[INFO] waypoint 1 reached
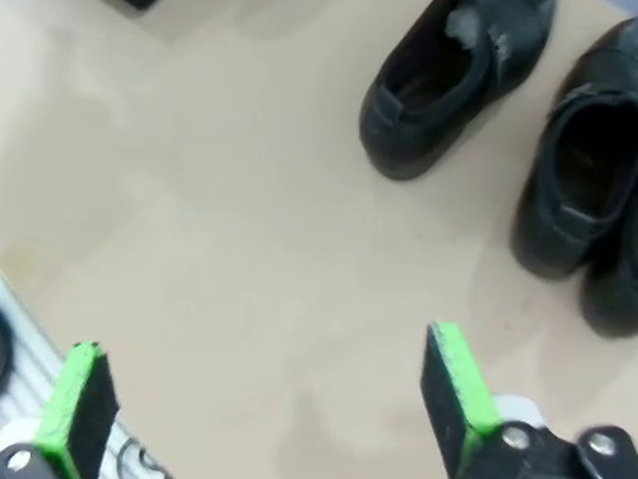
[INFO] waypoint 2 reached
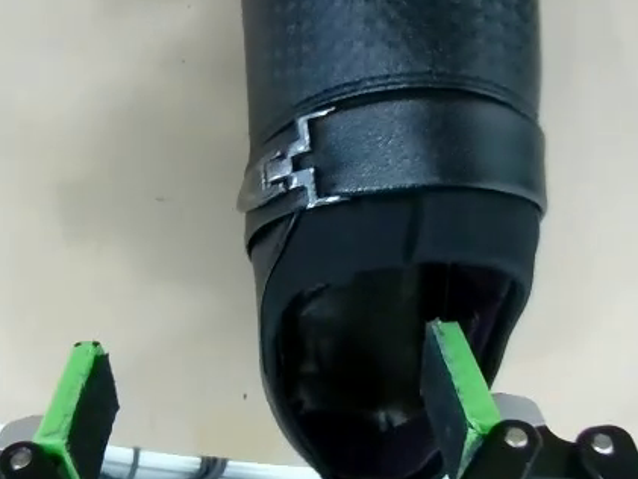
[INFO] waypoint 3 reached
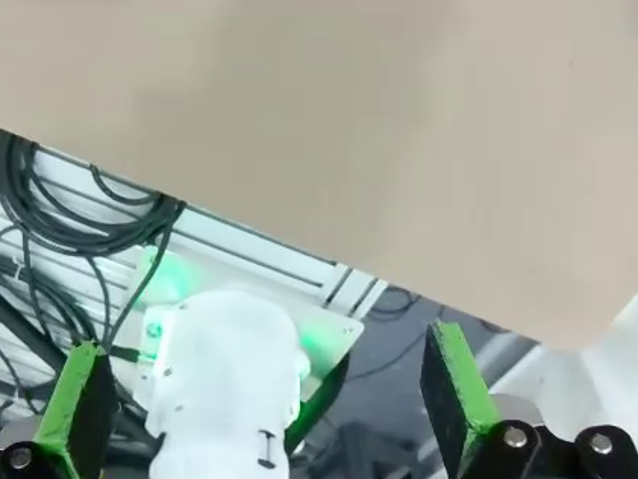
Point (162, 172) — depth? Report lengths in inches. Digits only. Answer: 12.4
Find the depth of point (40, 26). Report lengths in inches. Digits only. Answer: 10.1
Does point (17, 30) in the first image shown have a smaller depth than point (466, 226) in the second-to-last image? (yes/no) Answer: no
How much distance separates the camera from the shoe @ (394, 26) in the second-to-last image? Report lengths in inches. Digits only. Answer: 4.8
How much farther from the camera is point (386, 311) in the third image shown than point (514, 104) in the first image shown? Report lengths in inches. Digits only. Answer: 44.6
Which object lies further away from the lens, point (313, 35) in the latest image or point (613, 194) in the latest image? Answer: point (613, 194) in the latest image
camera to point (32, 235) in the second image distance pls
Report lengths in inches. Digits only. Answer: 8.6
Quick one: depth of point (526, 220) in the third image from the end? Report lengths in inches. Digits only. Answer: 14.7
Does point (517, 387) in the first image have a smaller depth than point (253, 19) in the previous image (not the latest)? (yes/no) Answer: no
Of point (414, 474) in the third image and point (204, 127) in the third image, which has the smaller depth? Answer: point (204, 127) in the third image
